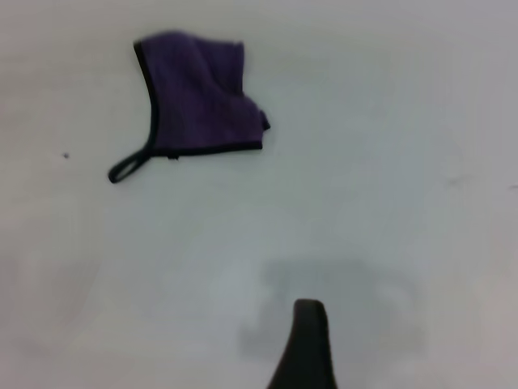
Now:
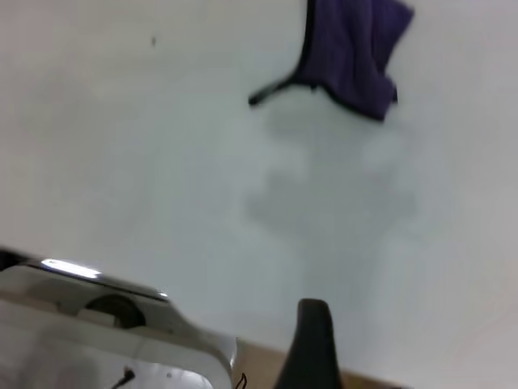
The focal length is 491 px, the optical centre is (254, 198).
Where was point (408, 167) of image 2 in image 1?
[344, 234]
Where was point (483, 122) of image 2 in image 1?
[407, 177]
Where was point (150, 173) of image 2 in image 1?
[73, 290]
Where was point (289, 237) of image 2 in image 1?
[236, 333]
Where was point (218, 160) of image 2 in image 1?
[146, 262]
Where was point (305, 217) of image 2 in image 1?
[249, 307]
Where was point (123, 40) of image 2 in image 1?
[32, 160]
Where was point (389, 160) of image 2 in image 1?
[324, 231]
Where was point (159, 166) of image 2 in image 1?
[82, 281]
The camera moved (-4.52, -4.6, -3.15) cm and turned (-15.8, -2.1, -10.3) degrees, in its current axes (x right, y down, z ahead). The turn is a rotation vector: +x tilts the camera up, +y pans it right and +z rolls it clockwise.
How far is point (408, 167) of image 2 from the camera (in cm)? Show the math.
Match in image 1: (344, 234)
Lens distortion: small
Without the rotation = (344, 234) rotated by (15.8, 2.1, 10.3) degrees = (368, 115)
Disparity in y = 115 - 167 = -52 px
Pixels from centre = 115 - 198 = -83 px
Depth = (focal length × move down - pixels from centre × move ahead) / disparity = (491 × (-4.6) - (-83) × (-3.15)) / (-52) = (-2258.6 - 261.45) / (-52) = -2520.05 / (-52) = 48.5 cm
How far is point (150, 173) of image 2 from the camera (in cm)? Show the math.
Match in image 1: (73, 290)
Lens distortion: small
Without the rotation = (73, 290) rotated by (15.8, 2.1, 10.3) degrees = (93, 122)
Disparity in x = 93 - 150 = -57 px
Pixels from centre = 93 - 254 = -161 px
Depth = (focal length × move right - pixels from centre × move ahead) / disparity = (491 × (-4.52) - (-161) × (-3.15)) / (-57) = (-2219.32 - 507.15) / (-57) = -2726.47 / (-57) = 47.8 cm
